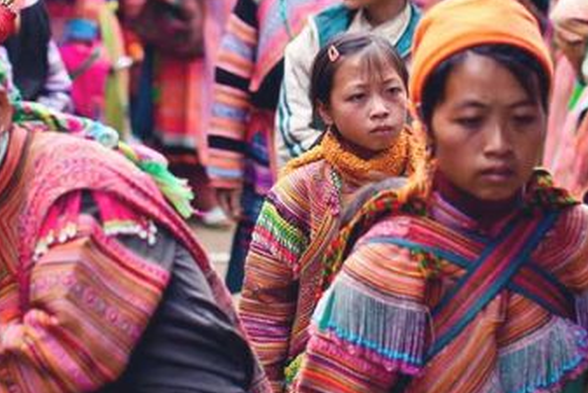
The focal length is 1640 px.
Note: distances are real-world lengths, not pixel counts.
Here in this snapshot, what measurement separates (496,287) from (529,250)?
89mm

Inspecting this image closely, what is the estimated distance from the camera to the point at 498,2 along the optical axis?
2901mm

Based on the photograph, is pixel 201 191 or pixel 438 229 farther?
pixel 201 191

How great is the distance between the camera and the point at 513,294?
288 centimetres

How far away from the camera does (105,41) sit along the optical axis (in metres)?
8.86

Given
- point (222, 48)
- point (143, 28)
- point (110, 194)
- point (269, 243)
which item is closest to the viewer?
point (110, 194)

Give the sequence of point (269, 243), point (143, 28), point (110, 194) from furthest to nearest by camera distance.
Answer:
point (143, 28) > point (269, 243) > point (110, 194)

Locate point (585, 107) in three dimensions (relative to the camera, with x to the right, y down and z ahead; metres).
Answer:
(1.03, -0.31, 5.86)

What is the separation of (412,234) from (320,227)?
1.43m

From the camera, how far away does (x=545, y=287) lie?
2894 mm

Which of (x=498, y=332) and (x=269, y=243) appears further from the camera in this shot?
(x=269, y=243)

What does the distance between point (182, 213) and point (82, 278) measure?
461 millimetres

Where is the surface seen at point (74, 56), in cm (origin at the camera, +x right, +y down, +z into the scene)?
(-116, -74, 862)

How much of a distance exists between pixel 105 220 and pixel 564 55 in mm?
3416

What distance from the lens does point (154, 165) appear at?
303 cm

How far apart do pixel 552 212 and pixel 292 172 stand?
1543 millimetres

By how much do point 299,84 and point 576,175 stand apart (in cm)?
102

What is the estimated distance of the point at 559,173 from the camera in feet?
19.1

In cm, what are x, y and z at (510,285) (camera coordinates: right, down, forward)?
(37, 15, 287)

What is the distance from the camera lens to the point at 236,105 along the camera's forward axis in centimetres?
612

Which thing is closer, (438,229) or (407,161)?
(438,229)

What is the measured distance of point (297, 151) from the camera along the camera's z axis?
17.4 ft

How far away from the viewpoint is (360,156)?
437 centimetres
